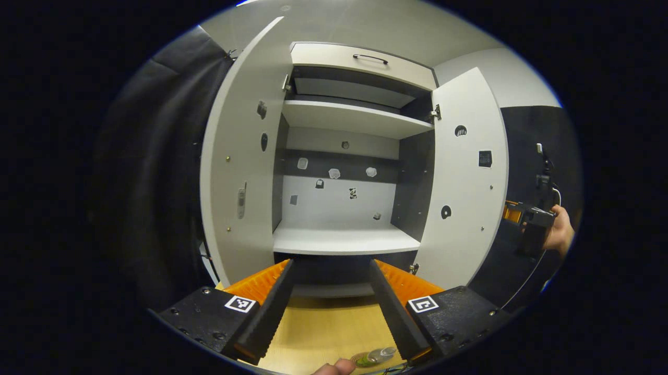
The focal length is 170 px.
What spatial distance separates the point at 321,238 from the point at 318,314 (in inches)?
13.47

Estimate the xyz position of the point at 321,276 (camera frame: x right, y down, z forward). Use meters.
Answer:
(-0.044, 0.361, 0.535)

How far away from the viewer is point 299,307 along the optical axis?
47.0cm

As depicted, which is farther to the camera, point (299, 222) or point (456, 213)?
point (299, 222)

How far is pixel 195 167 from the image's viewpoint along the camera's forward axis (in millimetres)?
583

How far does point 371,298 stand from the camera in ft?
1.751

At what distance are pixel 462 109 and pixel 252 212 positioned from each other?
0.559 m

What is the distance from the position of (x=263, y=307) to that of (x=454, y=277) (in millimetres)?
426

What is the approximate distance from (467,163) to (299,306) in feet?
2.453

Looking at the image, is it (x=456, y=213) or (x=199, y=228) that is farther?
(x=199, y=228)

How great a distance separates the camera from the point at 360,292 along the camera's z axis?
45.0 centimetres

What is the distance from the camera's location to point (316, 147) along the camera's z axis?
62.9 centimetres

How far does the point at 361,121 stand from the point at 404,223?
1.504 feet

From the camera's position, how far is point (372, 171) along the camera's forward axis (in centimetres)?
67.8

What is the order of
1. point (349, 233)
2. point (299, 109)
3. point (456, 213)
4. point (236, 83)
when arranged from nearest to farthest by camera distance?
point (236, 83), point (456, 213), point (299, 109), point (349, 233)

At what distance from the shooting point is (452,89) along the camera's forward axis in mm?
301

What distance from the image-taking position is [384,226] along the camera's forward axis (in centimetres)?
66.8

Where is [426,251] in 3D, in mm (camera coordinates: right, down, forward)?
(279, 208, 414)

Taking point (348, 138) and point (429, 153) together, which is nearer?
point (429, 153)

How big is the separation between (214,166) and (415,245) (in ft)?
1.798

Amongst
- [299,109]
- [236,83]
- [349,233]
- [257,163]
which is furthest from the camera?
[349,233]

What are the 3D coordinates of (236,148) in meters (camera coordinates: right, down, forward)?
(-0.123, -0.060, 0.180)

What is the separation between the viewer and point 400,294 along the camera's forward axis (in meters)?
0.084
